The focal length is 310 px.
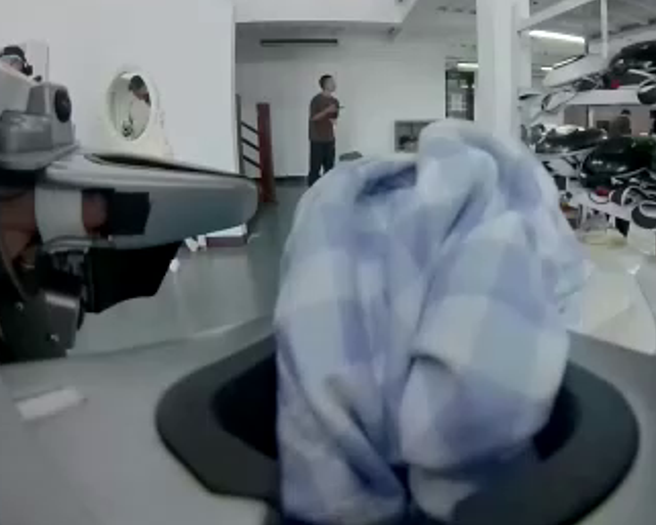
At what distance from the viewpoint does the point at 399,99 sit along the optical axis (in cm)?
430.7

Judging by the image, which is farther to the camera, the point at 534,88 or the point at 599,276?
the point at 534,88

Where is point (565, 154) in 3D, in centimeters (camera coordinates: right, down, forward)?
(108.2, -44.3, 109.3)

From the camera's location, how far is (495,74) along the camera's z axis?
125.1cm

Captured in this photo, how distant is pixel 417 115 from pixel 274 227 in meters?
3.086

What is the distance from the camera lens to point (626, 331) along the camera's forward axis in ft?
2.110

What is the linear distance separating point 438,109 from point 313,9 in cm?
259.2

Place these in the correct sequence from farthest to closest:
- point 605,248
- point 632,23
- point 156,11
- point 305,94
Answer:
point 305,94, point 156,11, point 605,248, point 632,23

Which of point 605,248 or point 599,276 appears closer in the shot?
point 599,276

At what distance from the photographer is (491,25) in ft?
3.783

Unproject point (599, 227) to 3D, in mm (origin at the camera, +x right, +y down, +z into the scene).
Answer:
(1468, -95, 1305)

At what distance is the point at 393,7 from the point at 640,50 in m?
3.293

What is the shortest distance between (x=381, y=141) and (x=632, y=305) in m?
4.451

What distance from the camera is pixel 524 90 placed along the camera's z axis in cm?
110.8

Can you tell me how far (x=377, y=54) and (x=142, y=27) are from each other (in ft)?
11.195

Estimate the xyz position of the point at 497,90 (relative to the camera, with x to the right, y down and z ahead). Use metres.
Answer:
(0.884, -0.877, 1.287)

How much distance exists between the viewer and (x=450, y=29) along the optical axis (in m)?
3.480

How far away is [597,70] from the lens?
796 millimetres

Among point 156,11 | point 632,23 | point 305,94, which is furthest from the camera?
point 305,94

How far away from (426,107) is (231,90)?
3.415m

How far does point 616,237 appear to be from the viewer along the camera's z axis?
1.258 m

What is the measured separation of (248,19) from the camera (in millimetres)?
2986

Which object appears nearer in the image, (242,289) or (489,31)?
(489,31)
